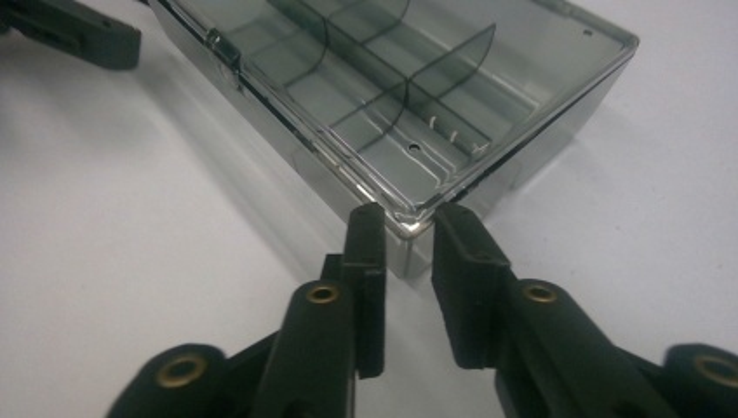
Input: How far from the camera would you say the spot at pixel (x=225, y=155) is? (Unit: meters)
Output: 0.175 meters.
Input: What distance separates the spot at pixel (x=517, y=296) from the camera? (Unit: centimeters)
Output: 6.7 centimeters.
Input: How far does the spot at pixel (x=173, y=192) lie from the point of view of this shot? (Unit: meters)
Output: 0.165 meters.
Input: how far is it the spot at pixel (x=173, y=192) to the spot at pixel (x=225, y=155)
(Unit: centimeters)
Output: 2.8 centimeters.
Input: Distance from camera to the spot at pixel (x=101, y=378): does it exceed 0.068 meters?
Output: Yes.
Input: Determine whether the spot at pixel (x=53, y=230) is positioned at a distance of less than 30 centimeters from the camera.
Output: Yes.
